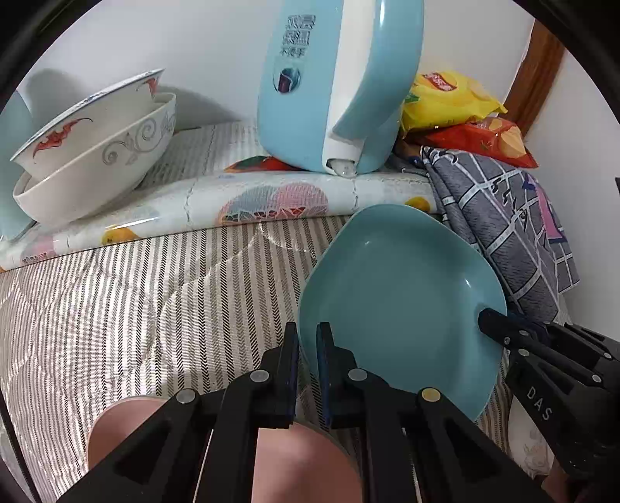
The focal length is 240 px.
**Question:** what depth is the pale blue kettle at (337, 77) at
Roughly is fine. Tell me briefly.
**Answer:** Its depth is about 12cm.

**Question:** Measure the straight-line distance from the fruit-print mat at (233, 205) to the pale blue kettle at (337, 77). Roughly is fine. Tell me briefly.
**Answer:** Close to 12cm.

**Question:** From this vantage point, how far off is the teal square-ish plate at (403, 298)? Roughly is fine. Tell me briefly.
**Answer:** About 16cm.

